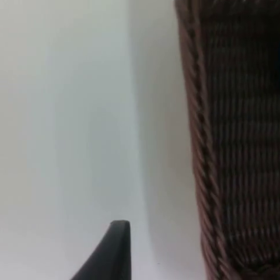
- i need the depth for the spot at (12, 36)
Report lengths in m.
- Roughly 0.331 m from the viewpoint.
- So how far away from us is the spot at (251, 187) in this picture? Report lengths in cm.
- About 32.2 cm.
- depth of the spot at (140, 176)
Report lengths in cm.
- Estimated at 32.0 cm.
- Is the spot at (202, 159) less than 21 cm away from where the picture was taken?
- no
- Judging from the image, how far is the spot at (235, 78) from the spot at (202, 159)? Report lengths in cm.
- About 11.9 cm apart.
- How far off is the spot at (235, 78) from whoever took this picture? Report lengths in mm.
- Approximately 344 mm.
